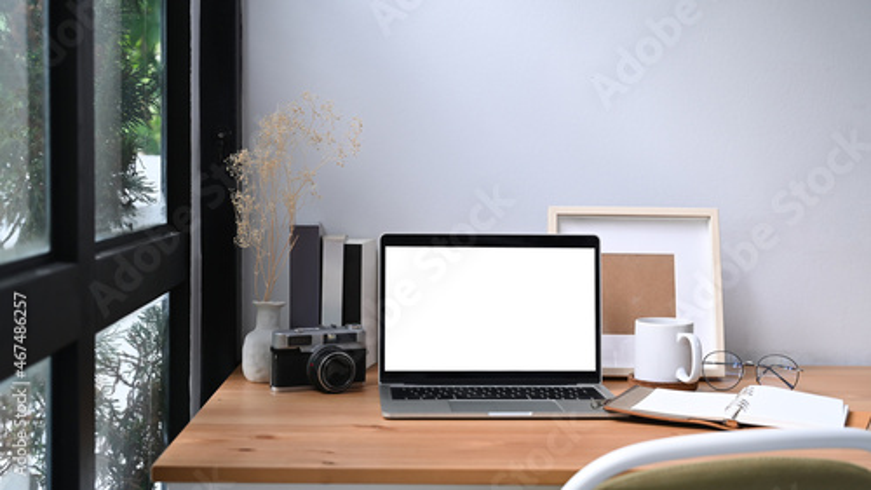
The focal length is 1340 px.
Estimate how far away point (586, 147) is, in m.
2.044
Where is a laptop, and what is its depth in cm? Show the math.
Position in the image: (490, 326)
Edges: (380, 321), (600, 333)
Span in pixels = √((600 − 380)² + (333 − 321)²) = 220 px
Actual span ≈ 30.3 cm
Depth = focal length × actual span ÷ span in pixels = 1340 × 30.3 ÷ 220 = 184.6 cm
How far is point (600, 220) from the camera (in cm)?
199.2
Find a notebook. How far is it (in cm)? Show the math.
Position in the image: (735, 407)
Edges: (608, 401), (849, 412)
Span in pixels = √((849 − 608)² + (412 − 401)²) = 241 px
Actual span ≈ 30.5 cm
Depth = focal length × actual span ÷ span in pixels = 1340 × 30.5 ÷ 241 = 169.6 cm
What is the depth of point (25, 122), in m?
1.349
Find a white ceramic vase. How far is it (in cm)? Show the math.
Position in the image: (260, 342)
Edges: (251, 381), (269, 302)
Span in pixels = √((269 − 251)² + (381 − 302)²) = 81 px
Actual span ≈ 11.2 cm
Depth = focal length × actual span ÷ span in pixels = 1340 × 11.2 ÷ 81 = 185.3 cm
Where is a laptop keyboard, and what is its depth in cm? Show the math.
Position in the image: (495, 393)
Edges: (391, 391), (603, 396)
Span in pixels = √((603 − 391)² + (396 − 391)²) = 212 px
Actual span ≈ 28.4 cm
Depth = focal length × actual span ÷ span in pixels = 1340 × 28.4 ÷ 212 = 179.5 cm
